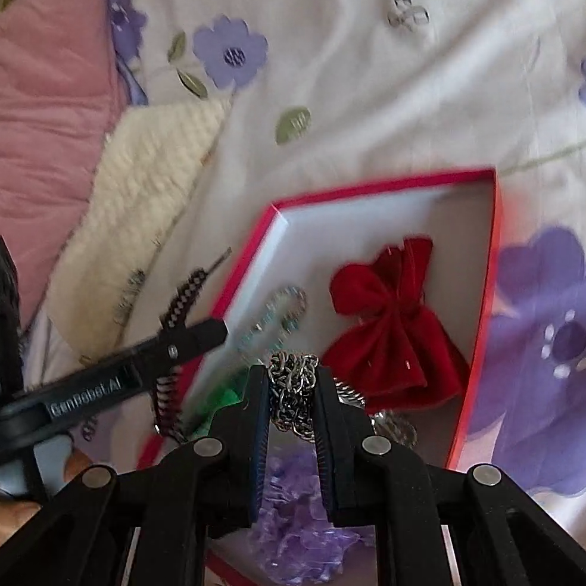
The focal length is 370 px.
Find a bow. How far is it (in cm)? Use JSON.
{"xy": [391, 324], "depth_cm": 19.6}
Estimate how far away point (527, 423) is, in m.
0.144
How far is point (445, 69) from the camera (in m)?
0.276
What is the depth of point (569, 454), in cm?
12.3
